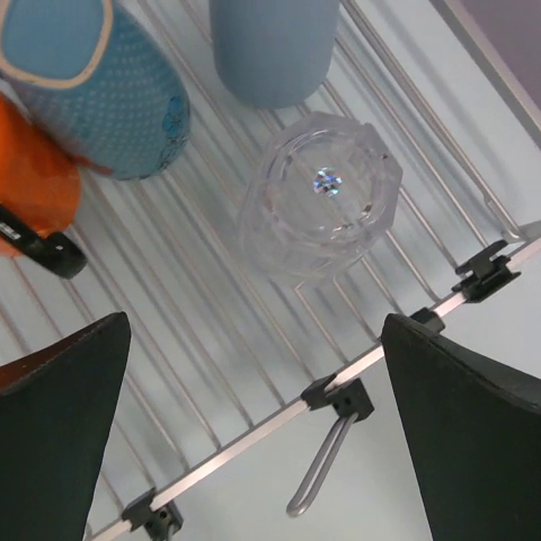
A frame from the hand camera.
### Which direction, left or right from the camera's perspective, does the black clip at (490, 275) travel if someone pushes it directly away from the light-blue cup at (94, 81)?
Right

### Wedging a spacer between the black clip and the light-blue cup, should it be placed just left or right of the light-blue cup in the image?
Right

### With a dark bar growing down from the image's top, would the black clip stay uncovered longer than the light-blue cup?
Yes

